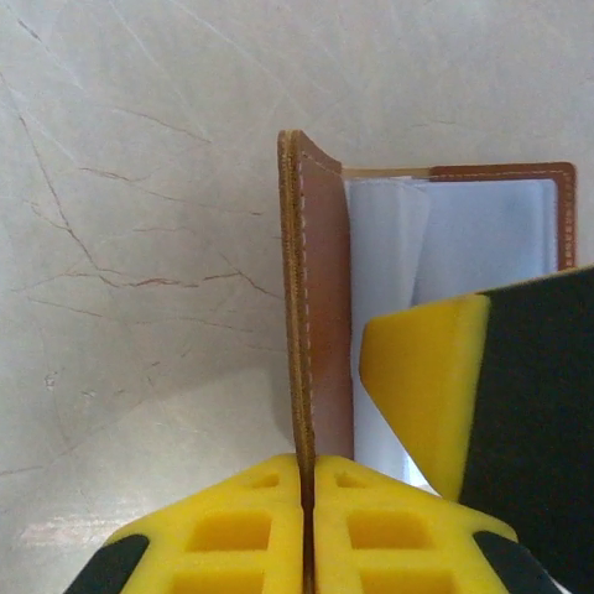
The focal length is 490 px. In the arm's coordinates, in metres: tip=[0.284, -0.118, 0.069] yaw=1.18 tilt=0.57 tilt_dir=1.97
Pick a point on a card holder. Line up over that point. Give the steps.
Card holder: at (323, 272)
Where the gripper would land: (232, 412)
Gap right in the image ≈ 0.011 m
Gap up in the image ≈ 0.040 m
Image right, in the arm's axes = (cos(yaw), sin(yaw)) = (cos(1.18), sin(1.18)) = (0.381, 0.925)
Image up, in the arm's axes = (-sin(yaw), cos(yaw)) = (-0.925, 0.381)
Move = gap right × image right + gap up × image up = 0.011 × (0.381, 0.925) + 0.040 × (-0.925, 0.381) = (-0.033, 0.025) m
Target = tip + move = (0.284, -0.118) + (-0.033, 0.025) = (0.251, -0.093) m
Length of the move = √((-0.033)² + 0.025²) = 0.041 m
Already lined up (within 0.02 m)? 0.041 ≥ 0.02, so no
